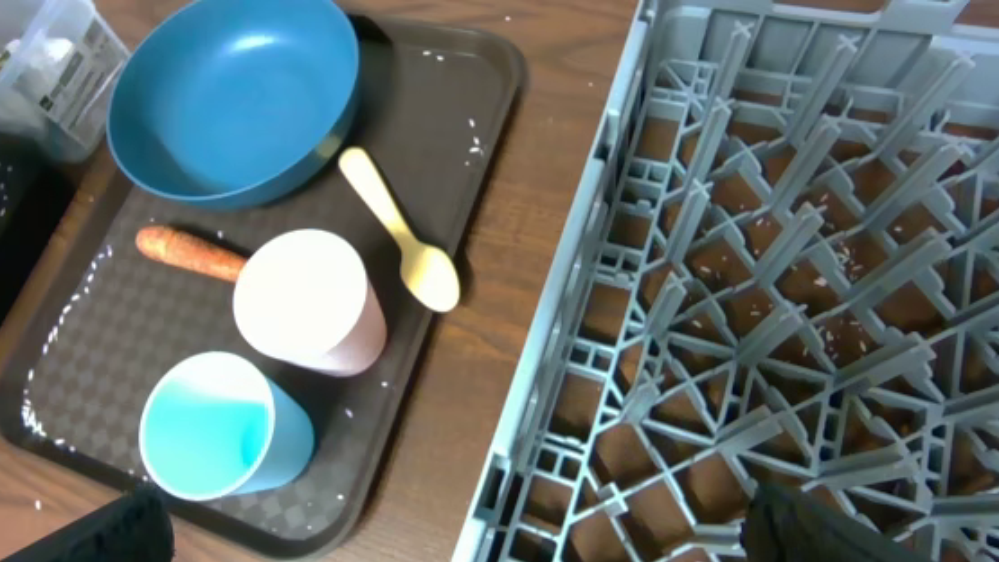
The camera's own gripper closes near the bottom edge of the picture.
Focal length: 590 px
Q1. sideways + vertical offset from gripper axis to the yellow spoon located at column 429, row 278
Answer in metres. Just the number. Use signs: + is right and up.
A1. -0.013, -0.062

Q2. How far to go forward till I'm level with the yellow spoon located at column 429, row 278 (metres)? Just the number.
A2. 0.287

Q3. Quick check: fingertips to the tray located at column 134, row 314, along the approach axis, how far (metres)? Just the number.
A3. 0.327

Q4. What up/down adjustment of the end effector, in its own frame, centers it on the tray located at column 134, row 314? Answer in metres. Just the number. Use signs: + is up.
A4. -0.106

